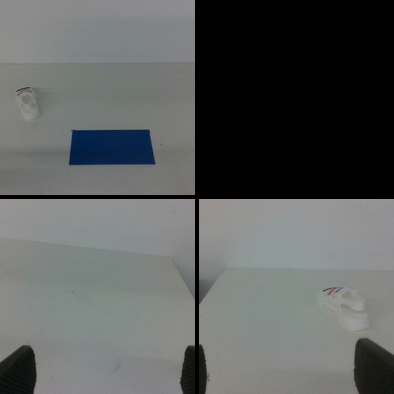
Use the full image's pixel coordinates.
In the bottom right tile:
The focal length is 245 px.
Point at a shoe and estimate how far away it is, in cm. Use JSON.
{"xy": [343, 307], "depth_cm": 42.0}
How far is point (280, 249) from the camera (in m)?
0.616
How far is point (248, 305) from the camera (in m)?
0.479
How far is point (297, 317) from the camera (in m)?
0.438
